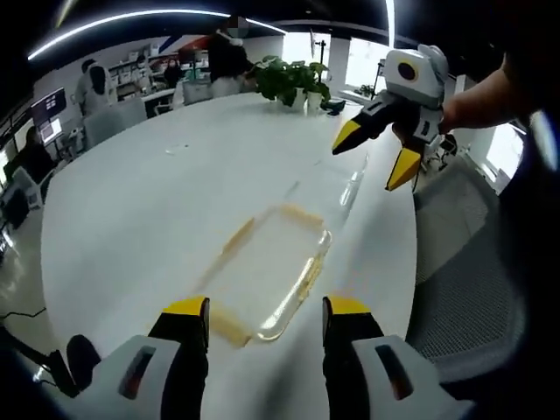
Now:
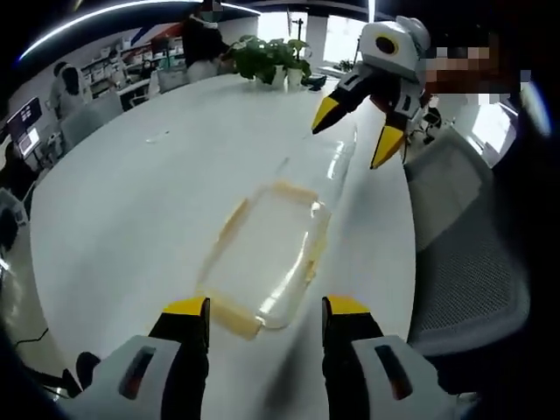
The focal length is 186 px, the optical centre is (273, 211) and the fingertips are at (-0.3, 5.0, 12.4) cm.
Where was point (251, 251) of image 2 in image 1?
[253, 267]
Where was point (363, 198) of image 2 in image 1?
[368, 225]
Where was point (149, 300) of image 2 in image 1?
[151, 300]
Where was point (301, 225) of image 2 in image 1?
[304, 247]
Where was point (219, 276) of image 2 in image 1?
[218, 288]
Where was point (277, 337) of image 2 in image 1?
[268, 348]
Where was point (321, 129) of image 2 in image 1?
[341, 150]
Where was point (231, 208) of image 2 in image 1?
[237, 225]
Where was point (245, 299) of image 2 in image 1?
[243, 312]
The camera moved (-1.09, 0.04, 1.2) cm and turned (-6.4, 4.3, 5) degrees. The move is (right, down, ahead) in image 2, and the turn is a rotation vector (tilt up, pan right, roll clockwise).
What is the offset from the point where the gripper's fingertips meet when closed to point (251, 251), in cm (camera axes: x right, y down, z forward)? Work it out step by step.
In image 1: (253, 267)
Lens distortion: small
Corrected for the turn = (253, 267) rotated by (6.4, -4.3, -5) degrees = (243, 248)
Shift in x = 243 - 251 = -8 px, too small to triangulate
Depth by eye ≈ 20.9 cm
Right of the camera = (x - centre x) × depth / focal length = (251 - 273) × 20.9 / 186 = -2.5 cm
Down from the camera = (y - centre y) × depth / focal length = (251 - 211) × 20.9 / 186 = 4.5 cm
Offset = (right, down, depth) - fingertips = (-2.5, 4.5, 20.9) - (-0.3, 5.0, 12.4) = (-2.2, -0.5, 8.5) cm
Between the fingers? no
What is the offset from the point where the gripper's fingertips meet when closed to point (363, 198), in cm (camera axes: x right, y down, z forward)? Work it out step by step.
In image 1: (368, 225)
Lens distortion: too large to triangulate
Depth by eye ≈ 28.2 cm
Right of the camera ≈ 14.9 cm
Down from the camera ≈ -2.2 cm
Offset = (right, down, depth) - fingertips = (14.9, -2.2, 28.2) - (-0.3, 5.0, 12.4) = (15.2, -7.2, 15.8) cm
Between the fingers? no
